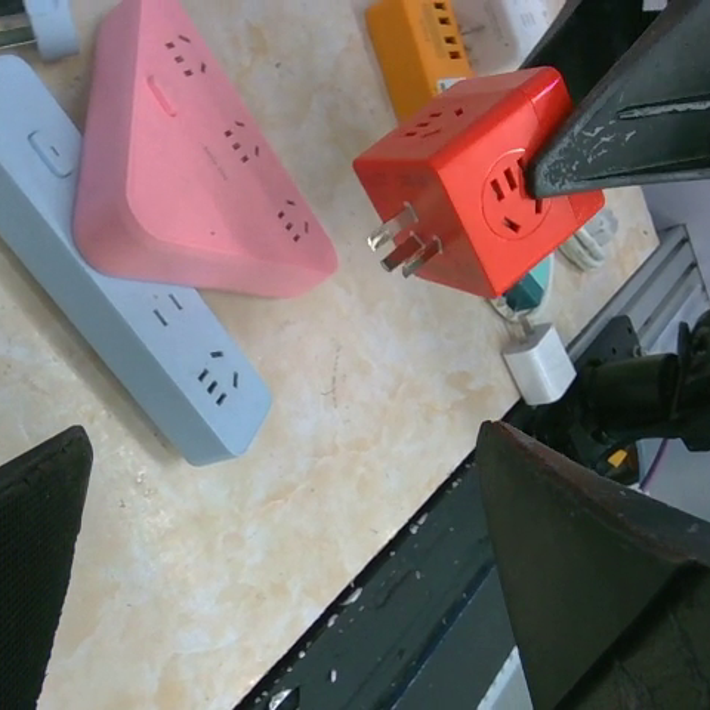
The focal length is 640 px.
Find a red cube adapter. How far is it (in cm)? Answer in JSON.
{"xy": [471, 230], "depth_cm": 22.0}
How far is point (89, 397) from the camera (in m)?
0.263
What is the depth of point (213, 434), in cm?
25.5
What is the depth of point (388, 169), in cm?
23.5
